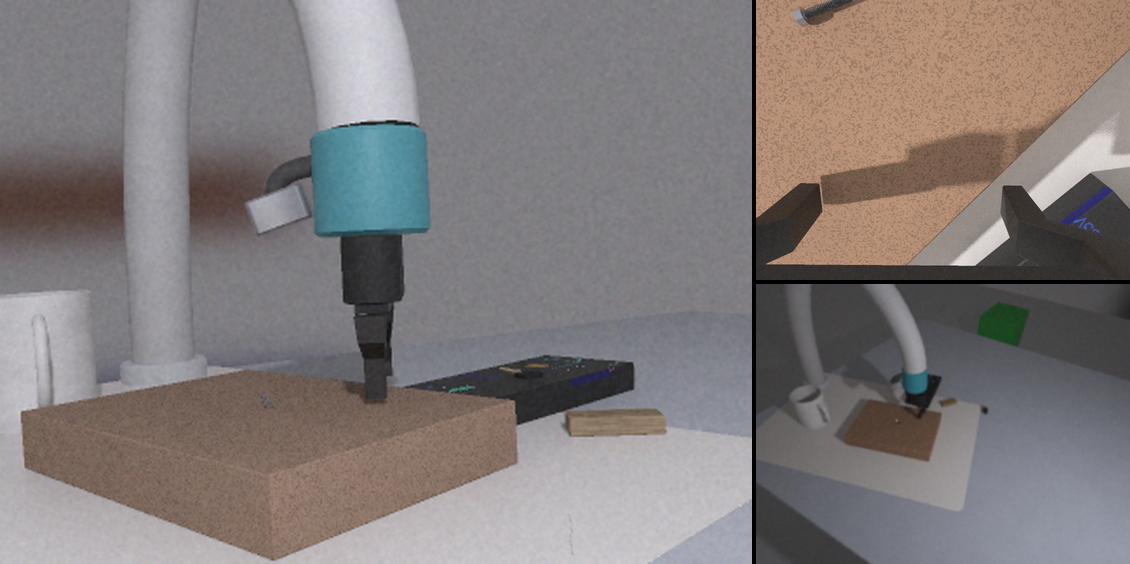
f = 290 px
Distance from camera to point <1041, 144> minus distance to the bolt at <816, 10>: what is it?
Close to 5.8 cm.
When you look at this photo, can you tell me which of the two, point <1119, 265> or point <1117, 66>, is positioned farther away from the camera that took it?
I think point <1117, 66>.
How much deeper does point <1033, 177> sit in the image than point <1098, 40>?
Around 5.6 cm, I think.
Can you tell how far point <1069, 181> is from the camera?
The depth is 15.8 cm.
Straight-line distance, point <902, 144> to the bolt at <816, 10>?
Best guess: 5.3 cm.
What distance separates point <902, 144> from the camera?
Depth: 11.1 cm.
